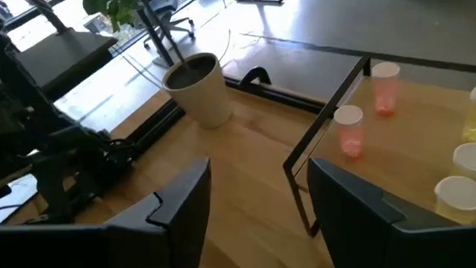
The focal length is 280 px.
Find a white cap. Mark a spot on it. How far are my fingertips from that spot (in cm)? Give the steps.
Where the fingertips would meet: pixel (264, 167), depth ≈ 10.9 cm
White cap: pixel (347, 115), depth ≈ 27.2 cm
Ahead = object depth - fingertip depth = 27.2 - 10.9 = 16.3 cm
Right of the fingertips ≈ 9.9 cm
Down from the fingertips ≈ -2.4 cm
Straight-line distance = √(ahead² + right² + down²) = √(16.3² + 9.9² + (-2.4)²) = 19.2 cm
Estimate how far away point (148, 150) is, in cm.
67.1
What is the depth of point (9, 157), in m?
0.282
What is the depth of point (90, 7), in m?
0.433
